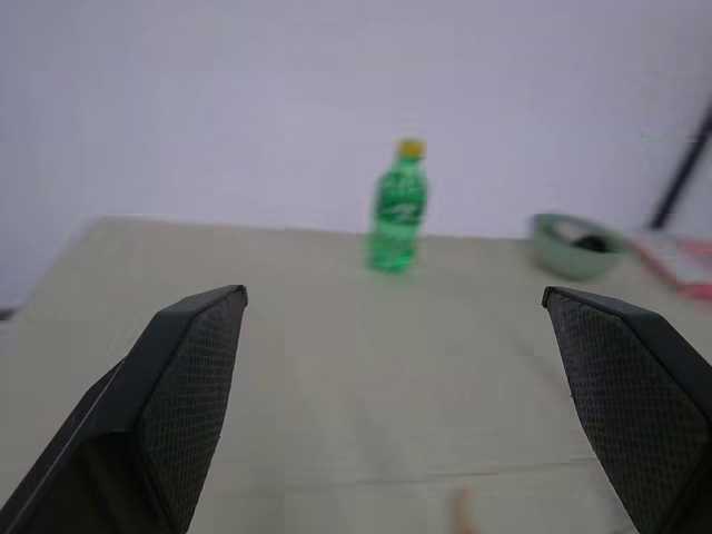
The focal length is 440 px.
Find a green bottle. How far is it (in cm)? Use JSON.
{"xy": [402, 199], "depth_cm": 50.7}
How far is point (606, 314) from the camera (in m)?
0.079
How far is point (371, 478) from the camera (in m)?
0.285
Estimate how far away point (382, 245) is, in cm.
54.4
